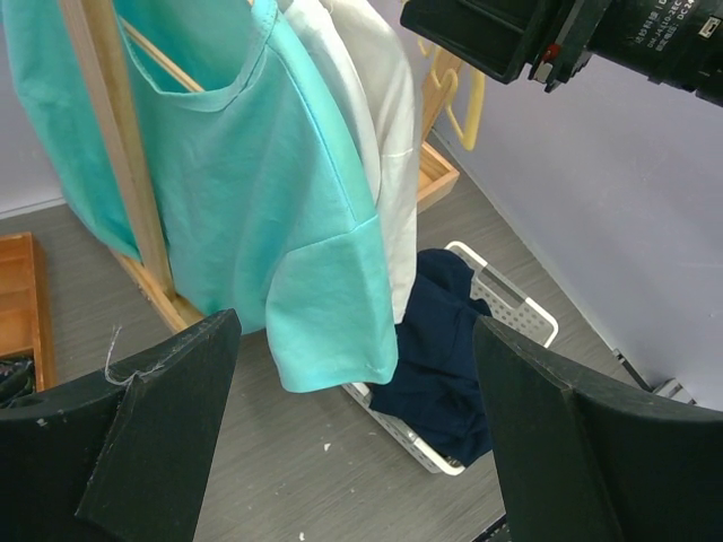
- Where in the image do you see a teal t-shirt, and how far from the camera (in centimeters)? Answer in JSON.
- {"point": [260, 192], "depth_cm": 32.2}
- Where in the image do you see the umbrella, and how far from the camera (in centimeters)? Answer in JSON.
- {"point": null, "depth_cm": null}
- At which pixel can you see a white basket, and how far away, in centimeters? Answer in JSON.
- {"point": [510, 299], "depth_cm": 69.3}
- Check if the surface at (218, 349) is closer to camera than the surface at (123, 463). Answer in JSON.
- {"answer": false}
- Where in the image can you see a navy garment? Answer in JSON.
- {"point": [446, 349]}
